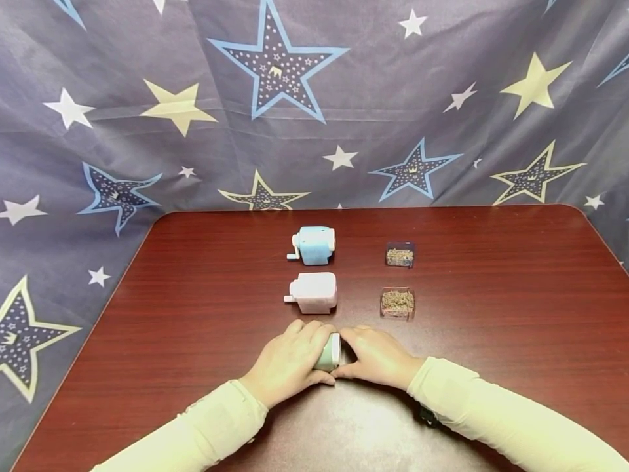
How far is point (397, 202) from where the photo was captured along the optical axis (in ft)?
2.46

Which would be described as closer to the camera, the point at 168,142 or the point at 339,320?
the point at 339,320

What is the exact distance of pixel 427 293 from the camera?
583mm

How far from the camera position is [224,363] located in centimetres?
54.5

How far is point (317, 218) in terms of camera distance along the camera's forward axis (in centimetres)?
77.9

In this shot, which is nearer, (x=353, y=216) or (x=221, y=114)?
(x=221, y=114)

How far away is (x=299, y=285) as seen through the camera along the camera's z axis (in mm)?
544

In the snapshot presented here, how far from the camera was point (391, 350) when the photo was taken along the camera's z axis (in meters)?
0.42

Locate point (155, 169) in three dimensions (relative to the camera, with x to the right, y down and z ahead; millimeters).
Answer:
(-311, -147, 686)

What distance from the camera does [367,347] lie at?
43.0 centimetres

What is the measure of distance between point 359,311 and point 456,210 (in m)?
0.39

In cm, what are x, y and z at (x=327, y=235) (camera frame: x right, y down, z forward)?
(2.6, -0.1, 60.6)

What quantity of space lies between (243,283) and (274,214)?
0.752 feet

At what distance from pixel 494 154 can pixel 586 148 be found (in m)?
0.19

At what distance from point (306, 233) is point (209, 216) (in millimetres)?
314

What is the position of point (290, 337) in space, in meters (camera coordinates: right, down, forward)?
(-0.032, 0.155, 0.448)

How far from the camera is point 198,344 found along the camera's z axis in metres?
0.57

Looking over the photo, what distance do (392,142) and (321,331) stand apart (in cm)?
38.3

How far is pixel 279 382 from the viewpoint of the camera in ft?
1.33

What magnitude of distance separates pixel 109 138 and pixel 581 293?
0.90 m

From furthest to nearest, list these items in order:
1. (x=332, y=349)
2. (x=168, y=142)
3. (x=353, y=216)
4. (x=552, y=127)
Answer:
(x=353, y=216) > (x=168, y=142) > (x=552, y=127) > (x=332, y=349)

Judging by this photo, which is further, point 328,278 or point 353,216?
point 353,216

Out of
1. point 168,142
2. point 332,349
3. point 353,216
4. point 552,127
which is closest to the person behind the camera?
point 332,349
